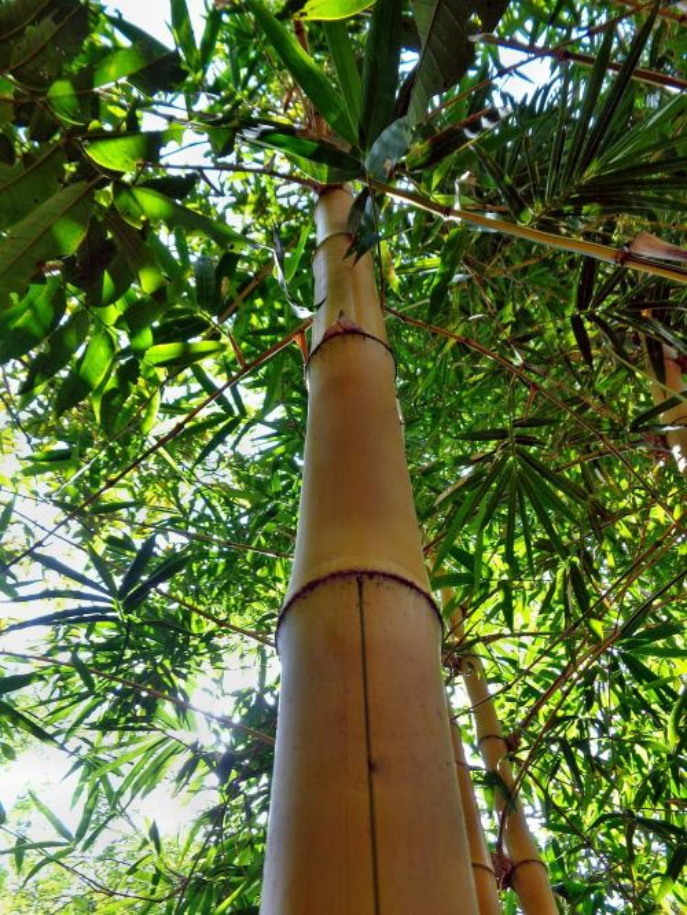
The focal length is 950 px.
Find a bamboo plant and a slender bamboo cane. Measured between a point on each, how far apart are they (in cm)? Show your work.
Bamboo plant: pixel (360, 639), depth: about 68.5 cm
Slender bamboo cane: pixel (507, 794), depth: about 144.5 cm
Gap in the image plane: about 45.0 cm
Depth gap = 144.5 - 68.5 = 76.0 cm
Total distance = sqrt(gap in the image plane^2 + depth gap^2) = sqrt(45.0^2 + 76.0^2) = 88.3 cm
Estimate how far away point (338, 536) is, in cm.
75.1
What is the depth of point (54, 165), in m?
0.931
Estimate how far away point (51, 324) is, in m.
1.076
